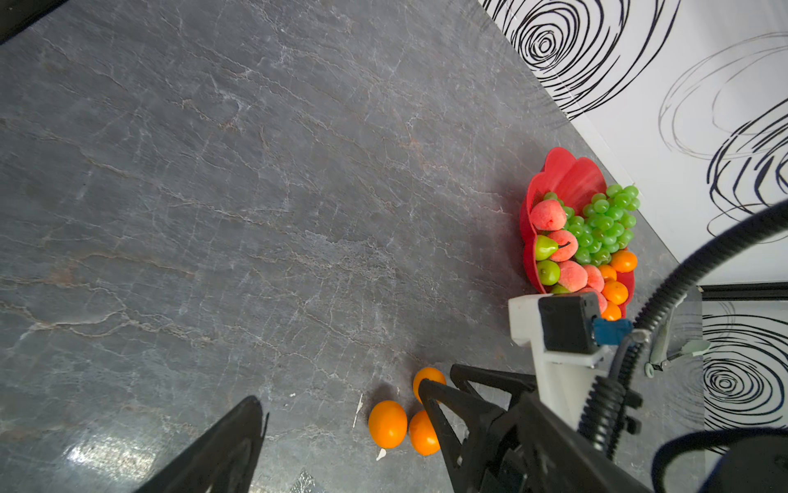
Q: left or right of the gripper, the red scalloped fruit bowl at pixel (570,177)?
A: Right.
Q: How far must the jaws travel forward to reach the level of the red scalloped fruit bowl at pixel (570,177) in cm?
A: That'd be 35.2 cm.
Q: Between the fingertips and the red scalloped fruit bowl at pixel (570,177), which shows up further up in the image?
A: In the image, the red scalloped fruit bowl at pixel (570,177) appears further up.
